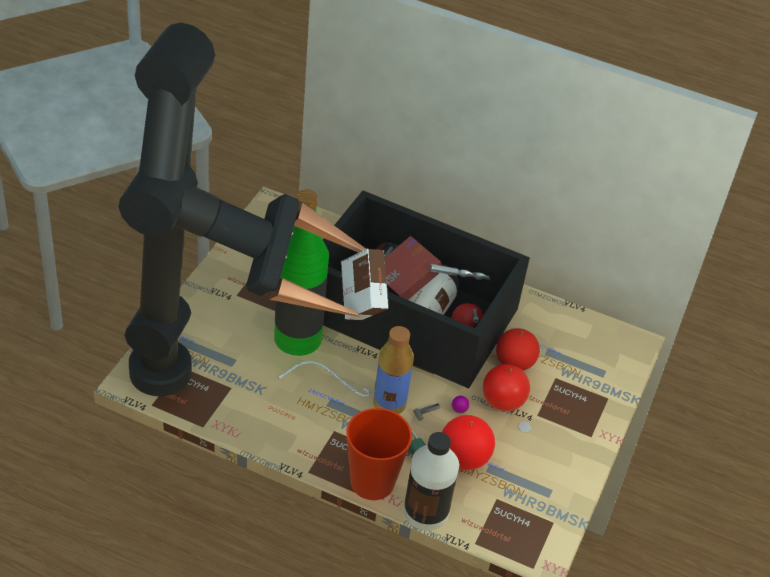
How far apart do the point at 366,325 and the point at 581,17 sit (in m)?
2.470

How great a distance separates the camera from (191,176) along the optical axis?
164.0 centimetres

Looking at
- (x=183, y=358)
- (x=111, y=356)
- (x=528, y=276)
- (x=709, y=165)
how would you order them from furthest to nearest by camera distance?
(x=111, y=356)
(x=528, y=276)
(x=709, y=165)
(x=183, y=358)

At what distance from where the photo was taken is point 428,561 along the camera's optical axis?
2.781 meters

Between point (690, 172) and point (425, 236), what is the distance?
1.462 ft

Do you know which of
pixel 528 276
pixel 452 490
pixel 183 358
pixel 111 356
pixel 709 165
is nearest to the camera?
pixel 452 490

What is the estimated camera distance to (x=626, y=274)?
2.363 metres

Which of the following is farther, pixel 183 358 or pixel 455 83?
pixel 455 83

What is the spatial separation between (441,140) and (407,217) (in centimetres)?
24.4

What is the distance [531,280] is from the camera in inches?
97.29

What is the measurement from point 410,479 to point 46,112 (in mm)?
1544

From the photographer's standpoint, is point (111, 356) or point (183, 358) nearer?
point (183, 358)

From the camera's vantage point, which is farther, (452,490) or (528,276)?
(528,276)

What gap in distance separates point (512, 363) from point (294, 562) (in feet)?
2.985

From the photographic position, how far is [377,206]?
2175 mm

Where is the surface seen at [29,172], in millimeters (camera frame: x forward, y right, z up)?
(2832, -759, 247)

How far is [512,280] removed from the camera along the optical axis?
206.9cm

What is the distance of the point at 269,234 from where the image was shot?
1676 millimetres

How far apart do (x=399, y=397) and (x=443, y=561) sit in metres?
0.906

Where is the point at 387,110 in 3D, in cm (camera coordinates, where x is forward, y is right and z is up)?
(235.3, 0.5, 31.6)

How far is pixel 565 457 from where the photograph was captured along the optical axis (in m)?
1.986

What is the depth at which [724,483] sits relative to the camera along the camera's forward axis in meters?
2.995

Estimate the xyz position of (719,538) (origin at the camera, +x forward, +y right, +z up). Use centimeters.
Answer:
(288.9, 72.7, -54.4)
